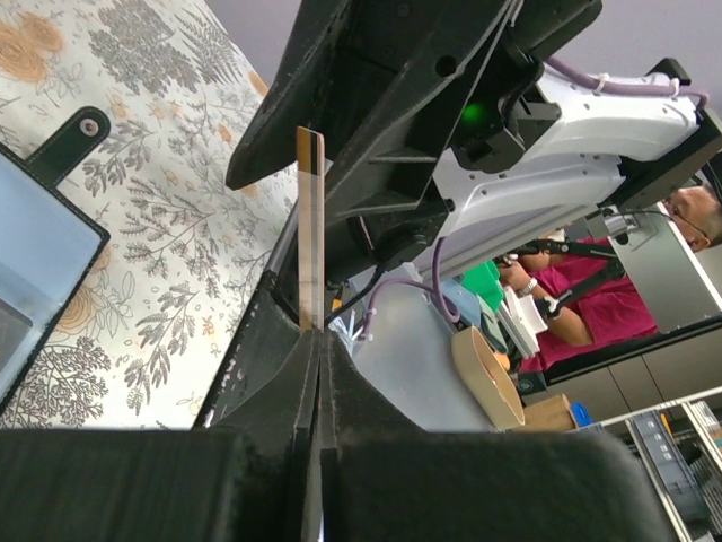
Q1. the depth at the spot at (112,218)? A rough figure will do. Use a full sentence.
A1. The camera sees the spot at (112,218) at a depth of 305 mm.

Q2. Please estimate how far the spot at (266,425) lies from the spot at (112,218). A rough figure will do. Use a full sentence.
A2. The vector from the spot at (266,425) to the spot at (112,218) has a length of 280 mm.

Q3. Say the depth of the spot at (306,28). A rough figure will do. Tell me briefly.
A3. The spot at (306,28) sits 191 mm from the camera.

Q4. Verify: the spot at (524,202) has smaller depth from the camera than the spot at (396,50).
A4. no

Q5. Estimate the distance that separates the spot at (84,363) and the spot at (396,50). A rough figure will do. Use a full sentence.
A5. The distance separating the spot at (84,363) and the spot at (396,50) is roughly 217 mm.

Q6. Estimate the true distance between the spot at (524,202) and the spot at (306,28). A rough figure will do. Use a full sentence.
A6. The vector from the spot at (524,202) to the spot at (306,28) has a length of 343 mm.

